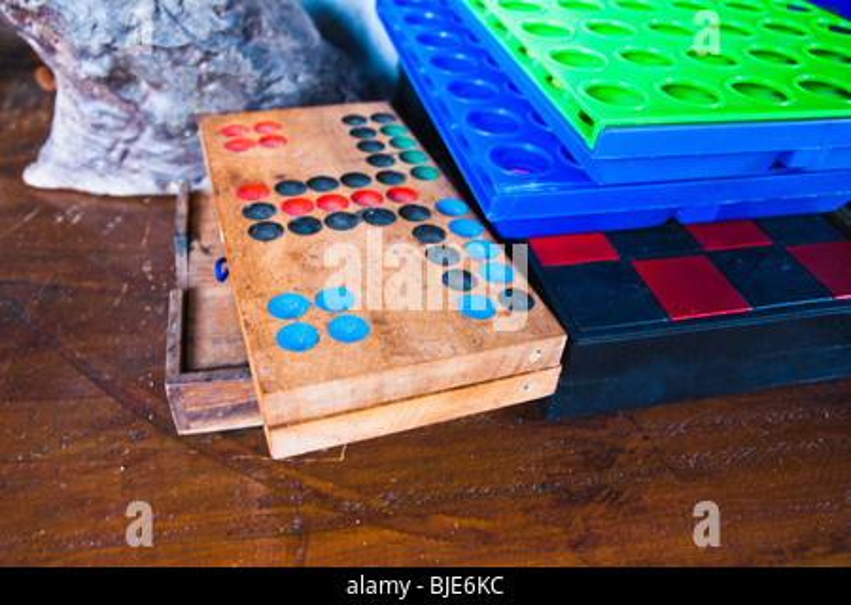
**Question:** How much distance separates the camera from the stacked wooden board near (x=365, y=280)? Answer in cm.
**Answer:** Roughly 45.6 cm from the viewpoint.

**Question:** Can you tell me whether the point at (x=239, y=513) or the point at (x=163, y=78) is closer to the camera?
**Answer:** The point at (x=239, y=513) is closer.

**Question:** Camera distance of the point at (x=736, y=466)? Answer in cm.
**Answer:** Maybe 47.4 cm.

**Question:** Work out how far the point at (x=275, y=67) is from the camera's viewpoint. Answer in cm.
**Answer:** 64.9 cm.

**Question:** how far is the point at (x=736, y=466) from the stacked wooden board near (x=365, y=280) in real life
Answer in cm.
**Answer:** That's roughly 21.4 cm.

